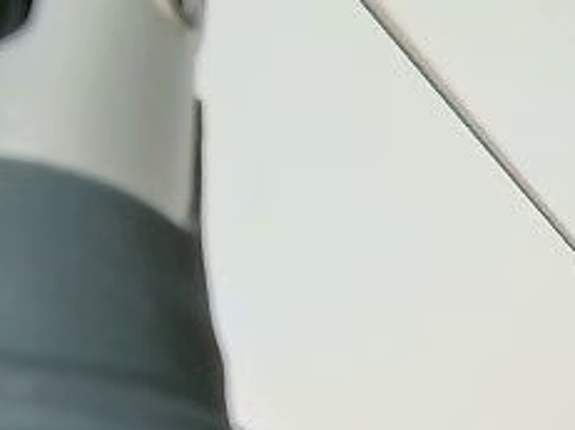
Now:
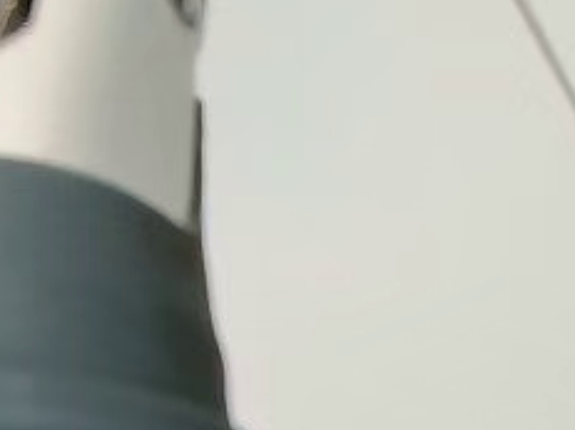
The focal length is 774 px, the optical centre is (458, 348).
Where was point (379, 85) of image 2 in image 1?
[321, 230]
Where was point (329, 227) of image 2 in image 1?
[284, 398]
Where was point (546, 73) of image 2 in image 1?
[506, 166]
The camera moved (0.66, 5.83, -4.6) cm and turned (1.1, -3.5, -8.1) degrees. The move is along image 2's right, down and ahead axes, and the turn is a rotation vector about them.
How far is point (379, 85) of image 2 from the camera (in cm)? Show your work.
In image 1: (321, 230)
Lens distortion: small
Without the rotation = (321, 230) rotated by (-1.1, 3.5, 8.1) degrees = (386, 231)
Disparity in y = 231 − 85 = 146 px
Pixels from centre = 231 − 348 = -117 px
Depth = (focal length × move down − pixels from centre × move ahead) / disparity = (774 × 5.83 − (-117) × (-4.6)) / 146 = (4512.42 − 538.2) / 146 = 3974.22 / 146 = 27.2 cm
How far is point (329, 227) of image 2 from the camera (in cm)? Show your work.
In image 1: (284, 398)
Lens distortion: small
Without the rotation = (284, 398) rotated by (-1.1, 3.5, 8.1) degrees = (326, 391)
Disparity in y = 391 − 227 = 164 px
Pixels from centre = 391 − 348 = 43 px
Depth = (focal length × move down − pixels from centre × move ahead) / disparity = (774 × 5.83 − 43 × (-4.6)) / 164 = (4512.42 − (-197.8)) / 164 = 4710.22 / 164 = 28.7 cm
